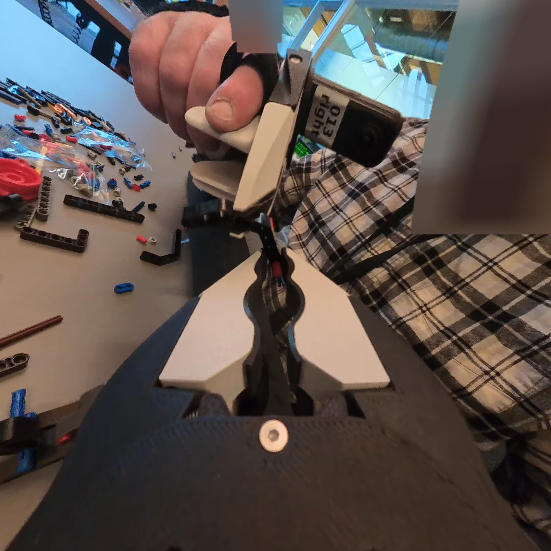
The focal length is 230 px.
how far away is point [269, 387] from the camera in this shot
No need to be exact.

0.2 meters.

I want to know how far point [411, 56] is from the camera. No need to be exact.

3.1 meters.

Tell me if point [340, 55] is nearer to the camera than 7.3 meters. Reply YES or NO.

YES.

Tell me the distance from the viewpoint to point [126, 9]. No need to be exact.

1.4 meters.

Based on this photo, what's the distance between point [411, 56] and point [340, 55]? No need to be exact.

1.0 meters.

